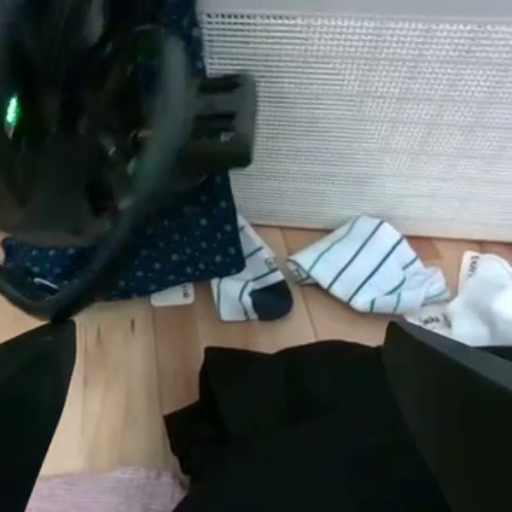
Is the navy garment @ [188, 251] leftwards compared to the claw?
yep
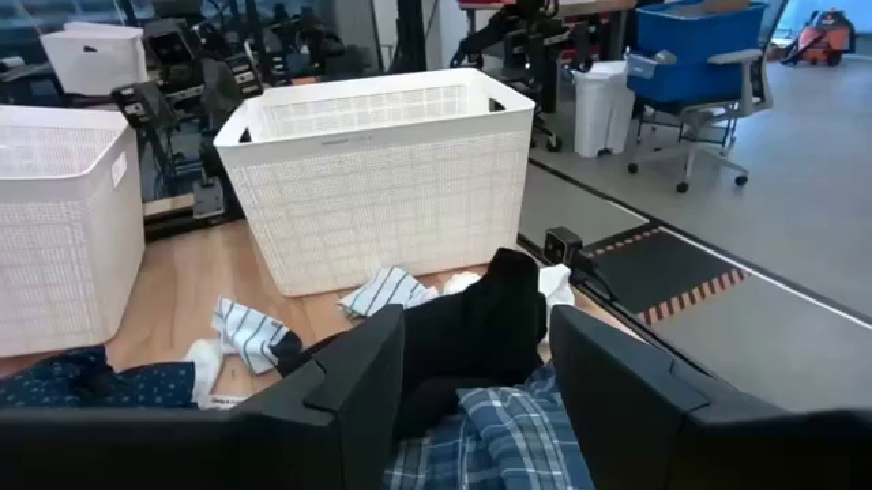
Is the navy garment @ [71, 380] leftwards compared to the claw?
yep
